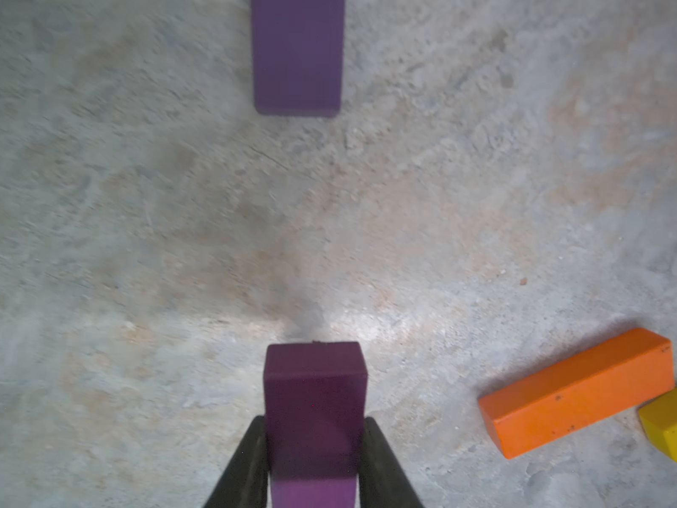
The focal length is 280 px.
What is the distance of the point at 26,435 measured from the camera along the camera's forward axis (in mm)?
123

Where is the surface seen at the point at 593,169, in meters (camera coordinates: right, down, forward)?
(0.106, -0.033, 0.128)

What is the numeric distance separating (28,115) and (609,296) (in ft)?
0.830

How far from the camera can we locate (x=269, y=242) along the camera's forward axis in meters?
0.117

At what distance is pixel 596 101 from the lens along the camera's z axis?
12.2cm

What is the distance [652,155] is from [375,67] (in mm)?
122

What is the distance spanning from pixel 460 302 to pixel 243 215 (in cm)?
10.4

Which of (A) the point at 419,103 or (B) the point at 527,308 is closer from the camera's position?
(A) the point at 419,103

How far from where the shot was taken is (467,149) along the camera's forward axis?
0.390ft

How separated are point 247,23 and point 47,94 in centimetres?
7.3

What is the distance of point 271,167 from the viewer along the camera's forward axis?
110 millimetres

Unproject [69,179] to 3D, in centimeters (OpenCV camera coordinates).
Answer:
(-10.2, -2.7, 10.1)

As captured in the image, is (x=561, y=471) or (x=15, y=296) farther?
(x=561, y=471)

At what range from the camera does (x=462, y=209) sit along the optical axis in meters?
0.125

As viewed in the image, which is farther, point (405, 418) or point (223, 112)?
point (405, 418)

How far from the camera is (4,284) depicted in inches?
4.17

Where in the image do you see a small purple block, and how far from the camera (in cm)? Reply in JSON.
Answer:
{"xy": [315, 386], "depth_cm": 7.2}

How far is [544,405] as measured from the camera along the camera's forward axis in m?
0.139
